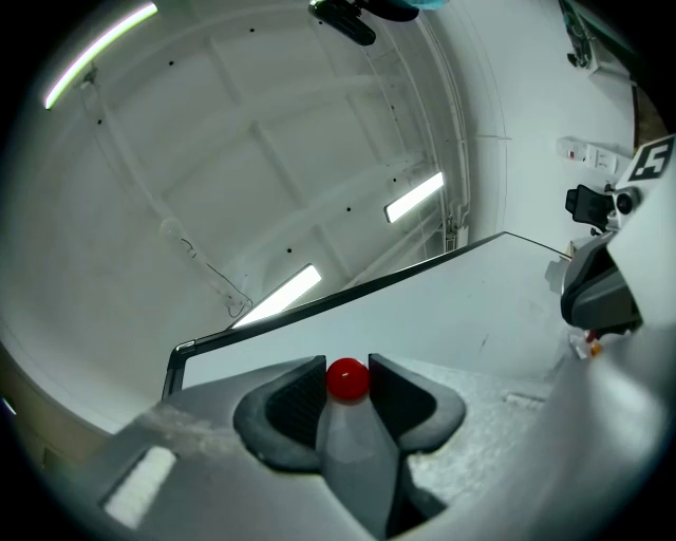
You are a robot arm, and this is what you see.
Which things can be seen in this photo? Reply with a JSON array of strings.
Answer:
["gripper fingers", "small round red object", "white board with dark frame", "ceiling strip lights", "ceiling", "wall outlet", "black and white square marker"]
What's the distance from my viewpoint to the magnet @ [349, 379]? Answer in m.
Answer:
0.1 m
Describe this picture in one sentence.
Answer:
A fisheye view from a gripper shows a small round red object between its dark fingertips, in front of a white board with a dark frame, in a room with a pale ceiling and bright strip lights.
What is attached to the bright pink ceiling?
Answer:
The ceiling is whitish, not pink; it has strip lights.
If you measured straight from the surface at [266, 183] to the magnet @ [349, 379] with a ruler, what would you get? Answer in m.
Answer:
2.2 m
